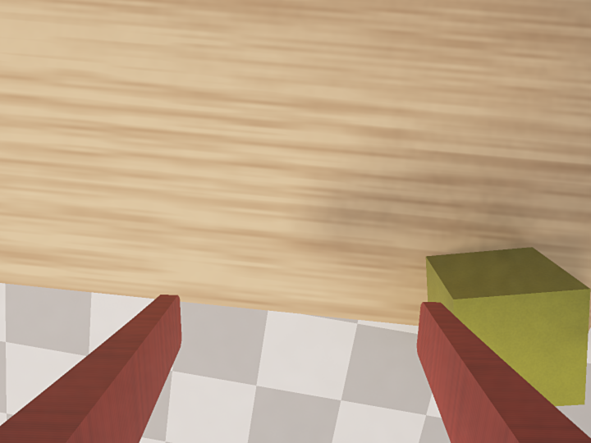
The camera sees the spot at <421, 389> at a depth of 8.9 inches.
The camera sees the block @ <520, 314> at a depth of 6.4 inches.
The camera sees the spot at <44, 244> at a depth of 8.5 inches.
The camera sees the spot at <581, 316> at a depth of 6.3 inches.
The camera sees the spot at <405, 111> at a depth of 7.5 inches.
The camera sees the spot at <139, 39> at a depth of 7.5 inches.
